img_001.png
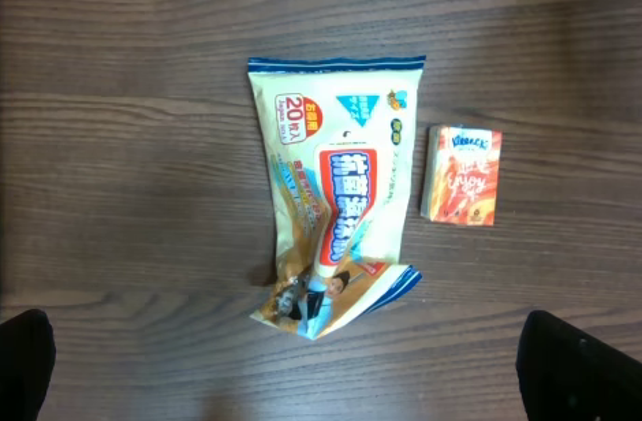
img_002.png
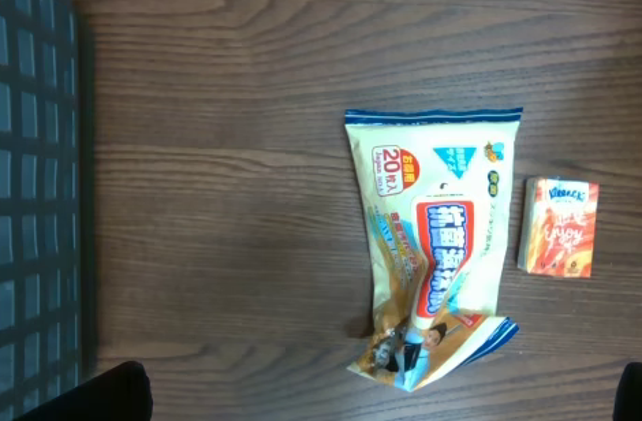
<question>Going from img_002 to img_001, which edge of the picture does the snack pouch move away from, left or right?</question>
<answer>Right</answer>
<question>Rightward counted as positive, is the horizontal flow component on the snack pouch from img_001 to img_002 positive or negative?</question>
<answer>Positive</answer>
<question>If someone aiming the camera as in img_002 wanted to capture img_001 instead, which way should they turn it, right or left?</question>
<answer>Right</answer>
